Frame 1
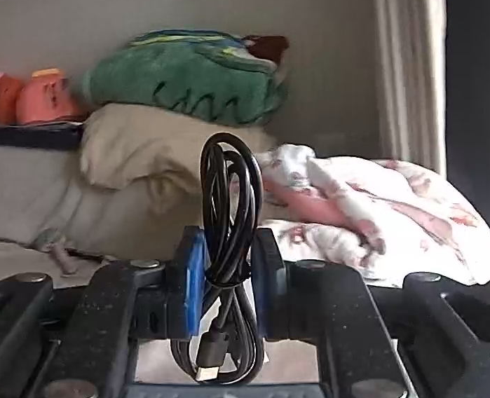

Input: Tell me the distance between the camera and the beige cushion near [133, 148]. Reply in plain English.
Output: Around 1.20 metres.
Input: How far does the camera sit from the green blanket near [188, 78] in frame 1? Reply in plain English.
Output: Estimated at 1.18 metres.
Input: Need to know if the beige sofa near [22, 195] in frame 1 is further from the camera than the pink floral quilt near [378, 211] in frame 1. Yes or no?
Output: Yes.
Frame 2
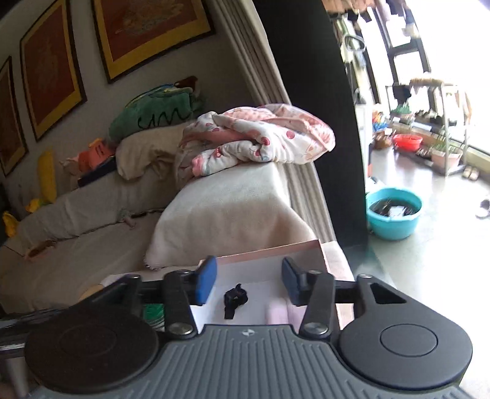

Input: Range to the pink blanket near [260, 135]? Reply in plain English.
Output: The pink blanket near [260, 135] sits about 0.51 metres away.
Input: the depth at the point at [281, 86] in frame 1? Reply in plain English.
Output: It's about 1.29 metres away.
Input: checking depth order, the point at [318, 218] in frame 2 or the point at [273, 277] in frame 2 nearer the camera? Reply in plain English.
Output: Closer: the point at [273, 277] in frame 2
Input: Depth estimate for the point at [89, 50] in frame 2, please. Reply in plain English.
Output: I'd say 0.95 metres.
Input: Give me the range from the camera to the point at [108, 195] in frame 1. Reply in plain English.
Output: I'd say 1.29 metres.
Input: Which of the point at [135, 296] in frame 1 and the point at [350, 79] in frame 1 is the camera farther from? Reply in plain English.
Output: The point at [350, 79] in frame 1 sits farther back.
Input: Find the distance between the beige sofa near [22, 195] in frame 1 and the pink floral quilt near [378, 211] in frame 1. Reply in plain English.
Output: That's roughly 1.04 metres.
